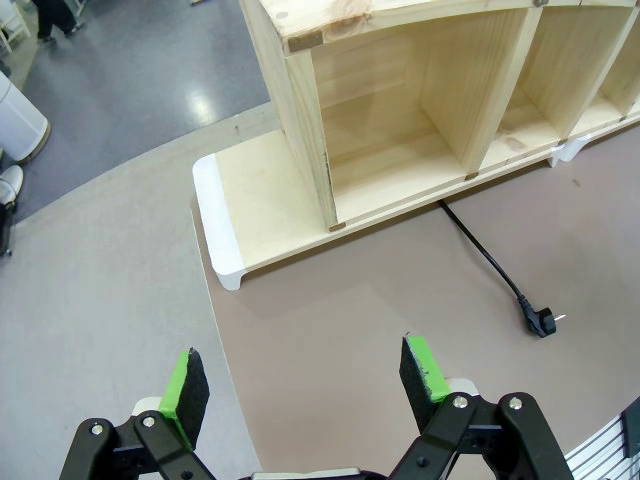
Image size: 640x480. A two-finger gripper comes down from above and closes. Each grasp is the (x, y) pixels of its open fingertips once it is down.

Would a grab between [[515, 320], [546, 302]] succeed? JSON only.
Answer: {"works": true}

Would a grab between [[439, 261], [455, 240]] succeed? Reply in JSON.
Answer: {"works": false, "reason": "misses"}

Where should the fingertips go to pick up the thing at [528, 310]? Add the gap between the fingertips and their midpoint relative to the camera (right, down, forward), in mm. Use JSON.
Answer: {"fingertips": [[510, 317], [533, 301]], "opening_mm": 43, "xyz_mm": [267, 85, 423]}

